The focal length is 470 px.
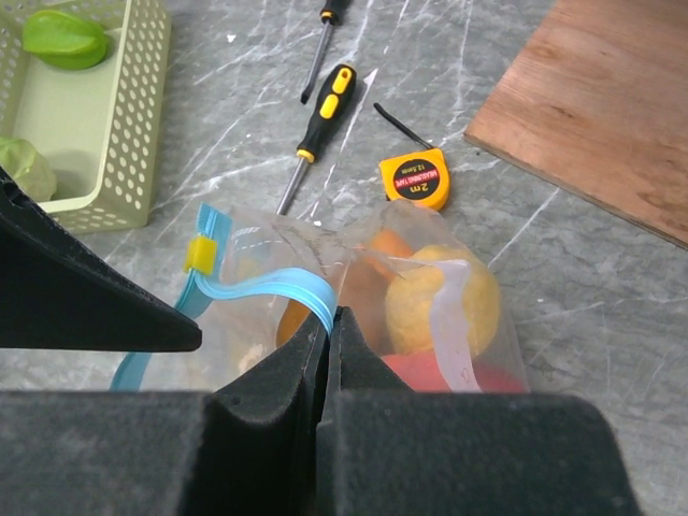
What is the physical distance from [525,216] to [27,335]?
1.166 feet

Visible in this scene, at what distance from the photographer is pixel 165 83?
0.52 m

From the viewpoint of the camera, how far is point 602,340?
13.82 inches

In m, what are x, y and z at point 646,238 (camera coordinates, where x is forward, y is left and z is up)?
(0.367, -0.242, 0.016)

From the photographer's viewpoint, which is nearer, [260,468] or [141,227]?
[260,468]

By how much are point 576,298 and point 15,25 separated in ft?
2.21

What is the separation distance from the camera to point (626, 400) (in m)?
0.34

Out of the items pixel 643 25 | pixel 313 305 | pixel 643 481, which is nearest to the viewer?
pixel 313 305

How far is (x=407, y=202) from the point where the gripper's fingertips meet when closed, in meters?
0.26

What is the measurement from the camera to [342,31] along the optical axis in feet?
1.63

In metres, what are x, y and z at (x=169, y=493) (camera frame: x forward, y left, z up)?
(0.029, 0.011, -0.015)

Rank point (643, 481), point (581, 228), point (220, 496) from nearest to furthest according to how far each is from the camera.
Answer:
point (220, 496), point (643, 481), point (581, 228)

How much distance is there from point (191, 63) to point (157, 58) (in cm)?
3.7

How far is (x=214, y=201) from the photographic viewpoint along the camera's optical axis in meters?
0.46

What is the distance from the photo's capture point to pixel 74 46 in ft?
1.70

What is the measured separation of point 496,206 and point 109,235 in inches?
14.82

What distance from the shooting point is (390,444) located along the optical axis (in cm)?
3.1

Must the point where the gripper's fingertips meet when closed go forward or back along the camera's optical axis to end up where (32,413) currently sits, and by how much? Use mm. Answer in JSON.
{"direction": "back", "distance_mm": 117}

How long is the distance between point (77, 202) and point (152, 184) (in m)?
0.10

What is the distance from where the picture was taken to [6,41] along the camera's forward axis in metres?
0.55

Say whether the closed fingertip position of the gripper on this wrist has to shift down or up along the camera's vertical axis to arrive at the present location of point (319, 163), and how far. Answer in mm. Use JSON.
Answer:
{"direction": "up", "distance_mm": 109}

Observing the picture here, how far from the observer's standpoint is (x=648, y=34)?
0.41 metres

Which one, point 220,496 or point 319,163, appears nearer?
point 220,496

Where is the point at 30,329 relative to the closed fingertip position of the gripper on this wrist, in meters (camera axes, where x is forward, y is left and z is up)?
(0.019, 0.109, -0.008)

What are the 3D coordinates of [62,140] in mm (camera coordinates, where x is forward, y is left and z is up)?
(524, 316, 132)

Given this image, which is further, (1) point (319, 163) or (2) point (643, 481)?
(1) point (319, 163)

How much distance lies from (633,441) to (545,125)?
10.20 inches
